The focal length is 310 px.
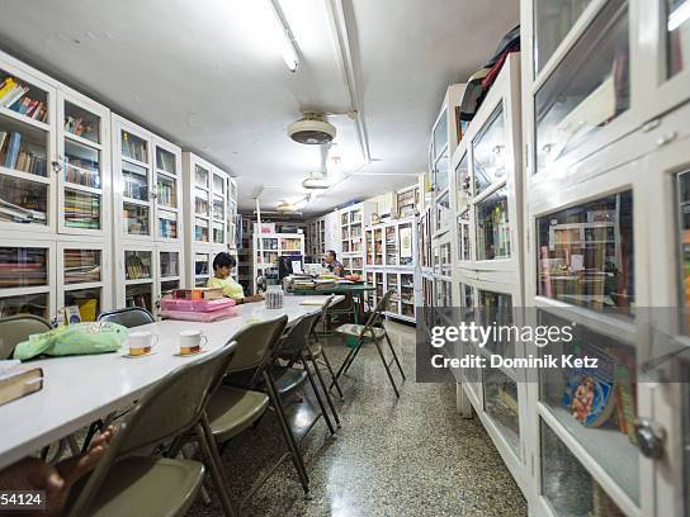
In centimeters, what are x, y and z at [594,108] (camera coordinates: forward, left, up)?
(77, -62, 37)

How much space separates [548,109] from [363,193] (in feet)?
17.1

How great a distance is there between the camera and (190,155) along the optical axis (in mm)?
3688

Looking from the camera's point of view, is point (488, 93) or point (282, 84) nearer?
point (488, 93)

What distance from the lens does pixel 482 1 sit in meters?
1.61

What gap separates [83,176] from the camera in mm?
2427

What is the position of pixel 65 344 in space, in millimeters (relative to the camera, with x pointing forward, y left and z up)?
(1142, 1019, -313)

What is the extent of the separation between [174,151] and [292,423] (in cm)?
308

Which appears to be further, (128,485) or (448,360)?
(448,360)

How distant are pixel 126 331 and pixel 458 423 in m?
1.96

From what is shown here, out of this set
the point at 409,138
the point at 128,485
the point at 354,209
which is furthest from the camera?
the point at 354,209

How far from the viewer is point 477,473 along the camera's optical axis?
5.04 feet

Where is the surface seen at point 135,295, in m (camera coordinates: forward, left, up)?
(2.99, 2.01, -0.36)

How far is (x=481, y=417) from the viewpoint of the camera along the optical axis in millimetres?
1686

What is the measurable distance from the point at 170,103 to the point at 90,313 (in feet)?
6.01

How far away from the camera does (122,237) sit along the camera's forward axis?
275cm

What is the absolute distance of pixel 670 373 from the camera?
22.2 inches

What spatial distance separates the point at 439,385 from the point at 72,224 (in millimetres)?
3134

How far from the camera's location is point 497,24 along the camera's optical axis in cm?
178

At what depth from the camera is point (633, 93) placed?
599 millimetres

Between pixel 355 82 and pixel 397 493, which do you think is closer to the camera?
pixel 397 493

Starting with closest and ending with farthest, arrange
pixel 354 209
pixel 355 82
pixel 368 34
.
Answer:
1. pixel 368 34
2. pixel 355 82
3. pixel 354 209

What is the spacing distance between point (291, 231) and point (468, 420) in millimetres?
7307
